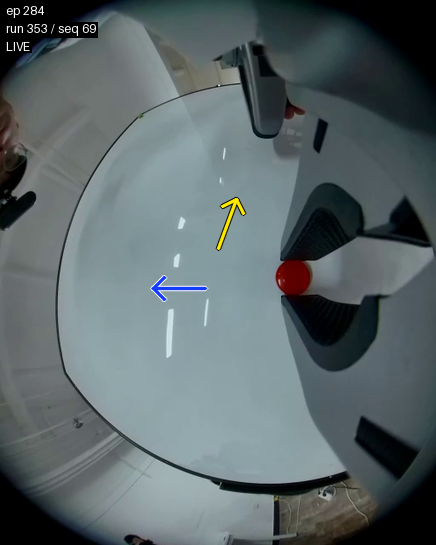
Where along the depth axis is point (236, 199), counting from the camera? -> roughly 5.1 inches
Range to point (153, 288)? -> roughly 5.5 inches
